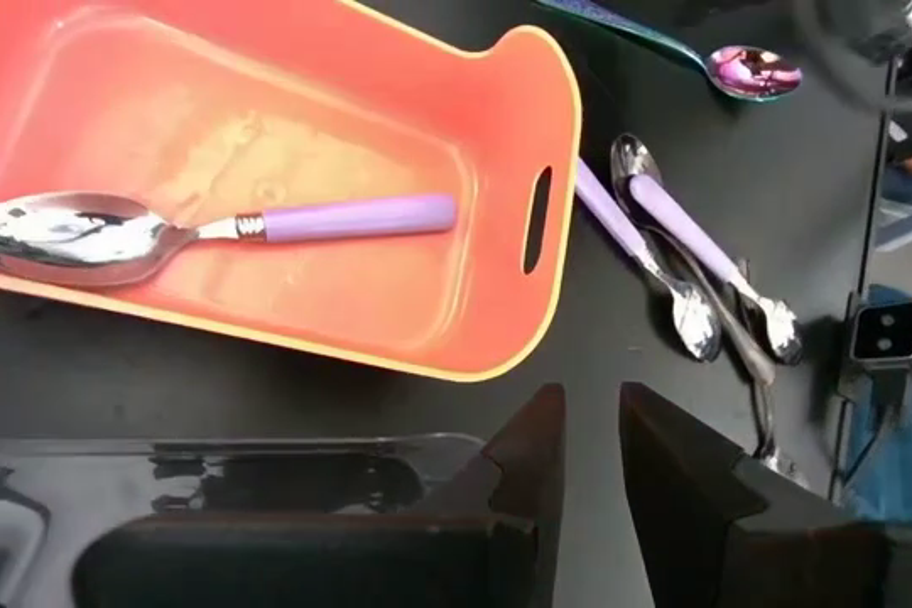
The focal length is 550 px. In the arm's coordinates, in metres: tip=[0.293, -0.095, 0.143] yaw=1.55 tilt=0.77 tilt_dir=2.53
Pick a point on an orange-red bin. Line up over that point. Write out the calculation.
Orange-red bin: at (499, 254)
Spot straight below the gripper: (400, 434)
Error right in the image: about 0.029 m
Error up in the image: about 0.076 m
Image right, in the arm's axes = (cos(yaw), sin(yaw)) = (cos(1.55), sin(1.55)) = (0.021, 1.000)
Image up, in the arm's axes = (-sin(yaw), cos(yaw)) = (-1.000, 0.021)
Move = error right * image right + error up * image up = 0.029 * (0.021, 1.000) + 0.076 * (-1.000, 0.021) = (-0.075, 0.031) m
New position = tip + move = (0.293, -0.095) + (-0.075, 0.031) = (0.218, -0.064) m
Distance to move = sqrt((-0.075)^2 + 0.031^2) = 0.081 m
Lined up before the move (within 0.02 m)? 0.081 >= 0.02, so no
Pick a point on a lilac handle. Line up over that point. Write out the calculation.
Lilac handle: at (331, 215)
Spot straight below the gripper: (400, 434)
Error right in the image: about -0.039 m
Error up in the image: about 0.087 m
Image right, in the arm's axes = (cos(yaw), sin(yaw)) = (cos(1.55), sin(1.55)) = (0.021, 1.000)
Image up, in the arm's axes = (-sin(yaw), cos(yaw)) = (-1.000, 0.021)
Move = error right * image right + error up * image up = -0.039 * (0.021, 1.000) + 0.087 * (-1.000, 0.021) = (-0.088, -0.037) m
New position = tip + move = (0.293, -0.095) + (-0.088, -0.037) = (0.205, -0.132) m
Distance to move = sqrt((-0.088)^2 + (-0.037)^2) = 0.095 m
Lined up before the move (within 0.02 m)? 0.095 >= 0.02, so no
